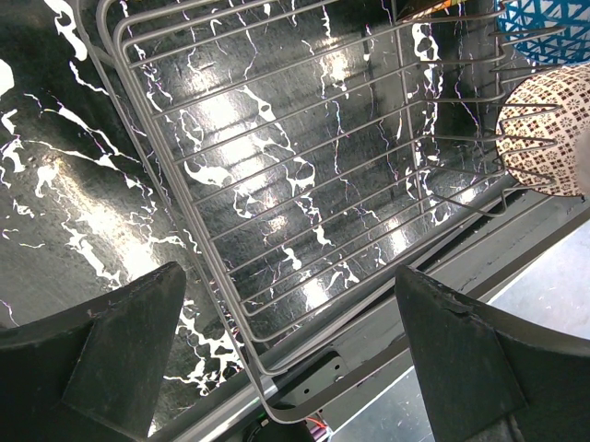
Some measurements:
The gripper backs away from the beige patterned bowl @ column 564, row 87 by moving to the left.
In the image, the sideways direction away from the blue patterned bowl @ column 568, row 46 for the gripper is left.
